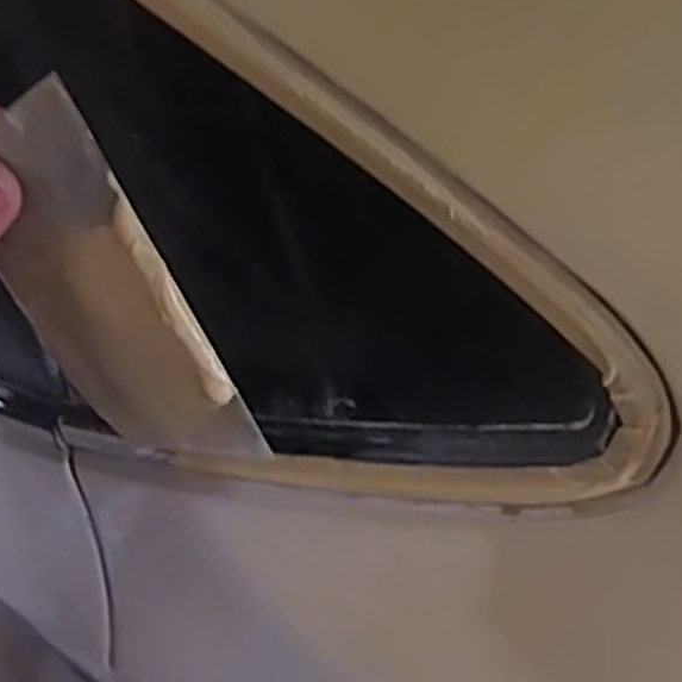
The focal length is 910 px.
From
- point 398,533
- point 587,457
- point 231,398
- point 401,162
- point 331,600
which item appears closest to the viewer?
point 401,162

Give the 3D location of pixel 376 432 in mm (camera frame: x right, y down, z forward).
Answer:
(12, 31, 311)

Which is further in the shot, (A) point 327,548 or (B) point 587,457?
(A) point 327,548

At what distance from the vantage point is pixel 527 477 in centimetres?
28.1

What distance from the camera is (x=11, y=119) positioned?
240 millimetres

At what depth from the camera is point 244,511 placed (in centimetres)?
37.0

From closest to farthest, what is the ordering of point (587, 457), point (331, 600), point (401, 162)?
point (401, 162) → point (587, 457) → point (331, 600)

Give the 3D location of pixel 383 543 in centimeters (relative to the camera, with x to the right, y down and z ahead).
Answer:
(1.6, 7.4, 33.8)

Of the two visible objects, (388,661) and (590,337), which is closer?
(590,337)

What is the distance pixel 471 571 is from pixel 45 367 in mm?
206

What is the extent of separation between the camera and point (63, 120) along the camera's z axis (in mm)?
233

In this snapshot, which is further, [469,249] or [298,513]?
[298,513]

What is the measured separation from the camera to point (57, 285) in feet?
0.96

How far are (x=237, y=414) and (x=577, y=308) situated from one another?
11.9 cm

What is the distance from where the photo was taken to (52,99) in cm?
23.1

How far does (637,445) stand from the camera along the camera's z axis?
10.02 inches

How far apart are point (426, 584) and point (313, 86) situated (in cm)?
19.3

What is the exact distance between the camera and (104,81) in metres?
0.32

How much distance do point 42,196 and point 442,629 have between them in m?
0.22

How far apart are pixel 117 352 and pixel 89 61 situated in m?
0.10

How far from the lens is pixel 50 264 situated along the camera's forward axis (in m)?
0.28

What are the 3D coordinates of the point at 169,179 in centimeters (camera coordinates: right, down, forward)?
(-6.3, -5.9, 32.9)

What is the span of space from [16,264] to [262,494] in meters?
0.13
